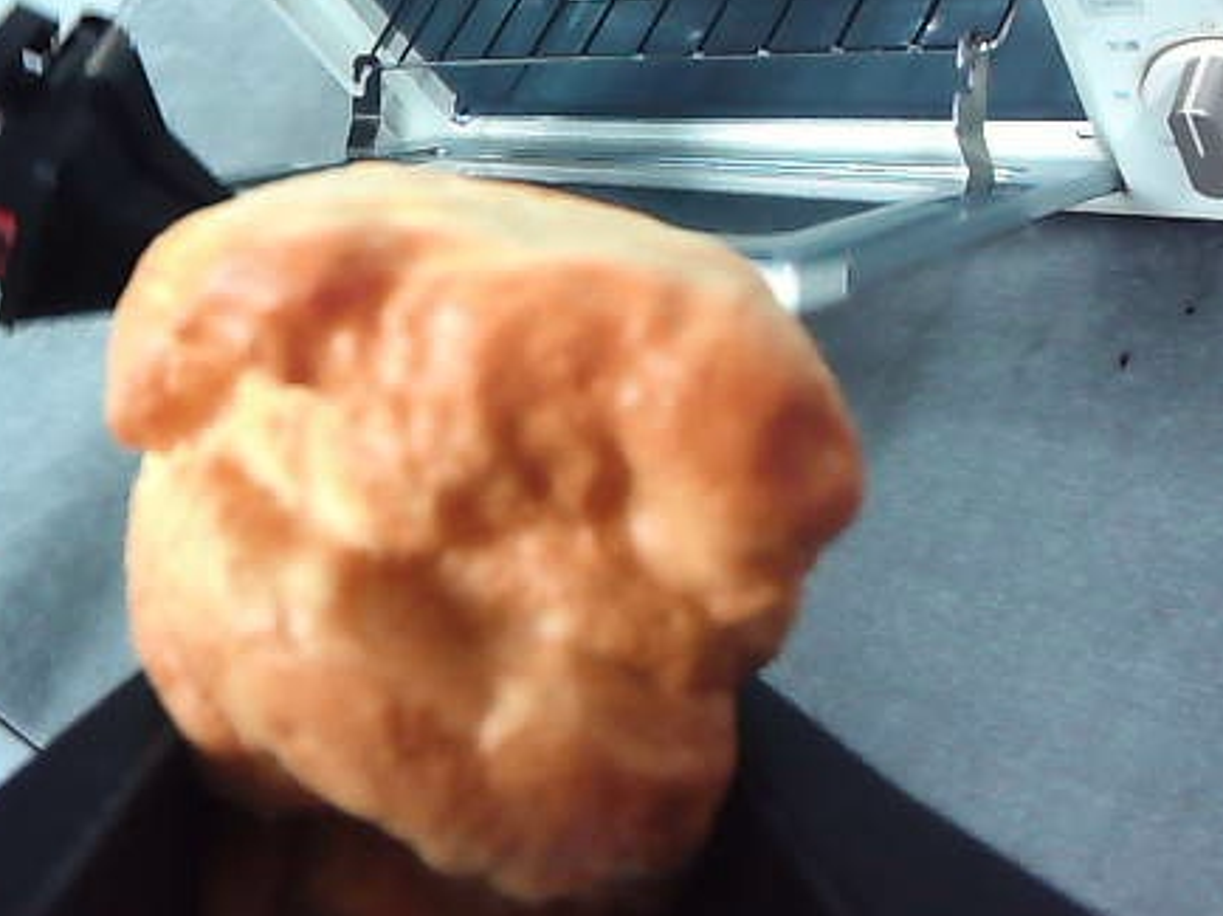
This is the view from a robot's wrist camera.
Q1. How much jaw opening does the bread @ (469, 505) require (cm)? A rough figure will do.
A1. About 5cm.

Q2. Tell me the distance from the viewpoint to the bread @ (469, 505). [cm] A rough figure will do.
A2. About 8cm.

